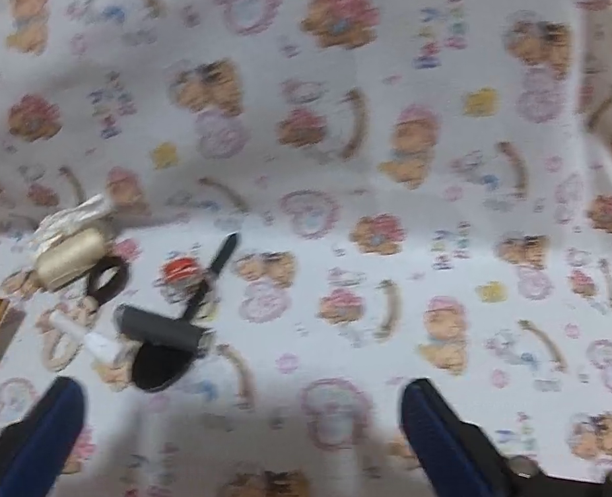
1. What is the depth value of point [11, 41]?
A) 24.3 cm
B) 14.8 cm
B
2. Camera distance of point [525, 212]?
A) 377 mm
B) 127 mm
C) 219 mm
C
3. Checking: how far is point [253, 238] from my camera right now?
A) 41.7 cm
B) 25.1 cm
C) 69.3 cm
B
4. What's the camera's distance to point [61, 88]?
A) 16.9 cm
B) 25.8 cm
A
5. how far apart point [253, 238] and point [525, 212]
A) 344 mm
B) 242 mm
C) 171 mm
C
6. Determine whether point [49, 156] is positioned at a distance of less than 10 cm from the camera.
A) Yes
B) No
B
